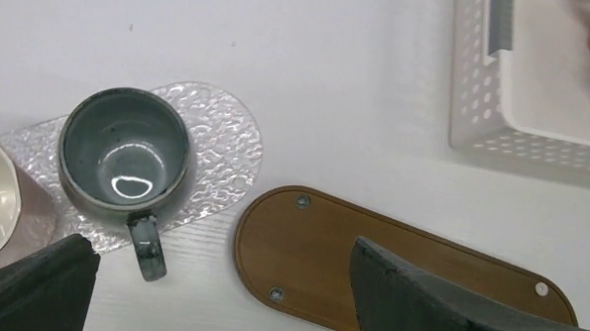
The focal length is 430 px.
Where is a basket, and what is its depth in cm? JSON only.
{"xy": [532, 83], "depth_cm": 42.6}
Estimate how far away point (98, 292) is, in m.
0.336
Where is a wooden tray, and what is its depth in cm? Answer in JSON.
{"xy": [299, 229], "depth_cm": 34.1}
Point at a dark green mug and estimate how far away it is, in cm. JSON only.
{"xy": [127, 160], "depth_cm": 34.2}
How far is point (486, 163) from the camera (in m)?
0.406
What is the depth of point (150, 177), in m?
0.346
